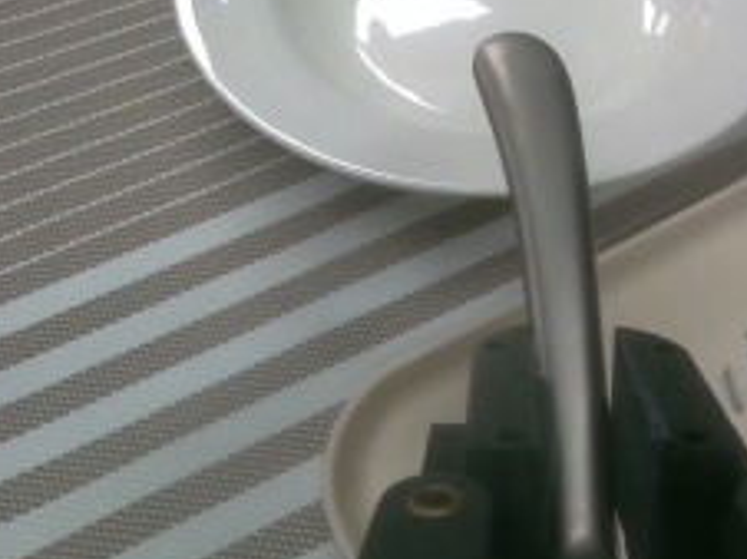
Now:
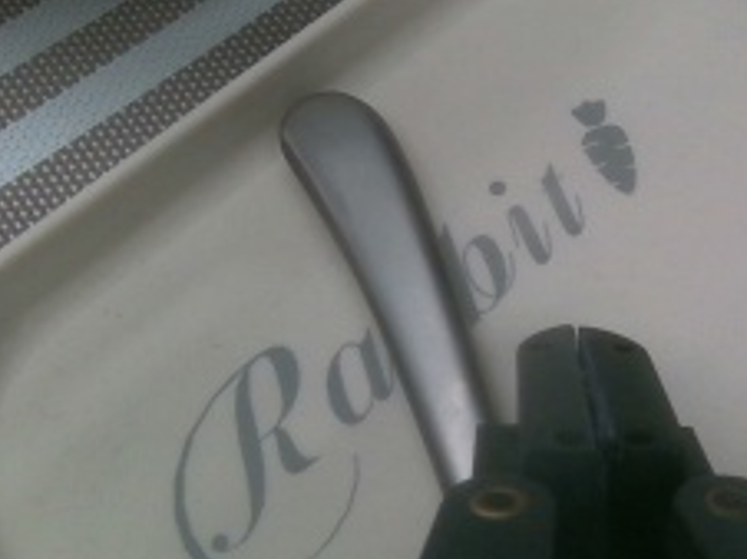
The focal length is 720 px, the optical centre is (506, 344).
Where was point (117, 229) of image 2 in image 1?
[462, 358]
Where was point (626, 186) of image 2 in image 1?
out of view
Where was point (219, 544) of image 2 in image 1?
hidden
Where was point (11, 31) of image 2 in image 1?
[393, 214]
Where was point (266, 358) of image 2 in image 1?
hidden
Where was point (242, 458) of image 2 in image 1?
hidden
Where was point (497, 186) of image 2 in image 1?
hidden
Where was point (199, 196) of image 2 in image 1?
hidden
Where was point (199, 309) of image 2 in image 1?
hidden
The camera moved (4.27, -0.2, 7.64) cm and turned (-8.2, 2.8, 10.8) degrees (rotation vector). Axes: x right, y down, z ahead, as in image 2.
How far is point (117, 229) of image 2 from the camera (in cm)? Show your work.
In image 1: (462, 358)
Lens distortion: small
Corrected for the turn = (462, 358) rotated by (8.2, -2.8, -10.8) degrees = (420, 266)
Shift in x = 420 − 117 = 303 px
Pixels from centre = 420 − 506 = -86 px
Depth = (focal length × move right − pixels from centre × move ahead) ÷ shift = (720 × 4.27 − (-86) × 7.64) ÷ 303 = (3074.4 − (-657.04)) ÷ 303 = 3731.44 ÷ 303 = 12.3 cm
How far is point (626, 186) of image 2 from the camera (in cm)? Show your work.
In image 1: out of view, so can't triangulate
Depth by eye ≈ 12.7 cm
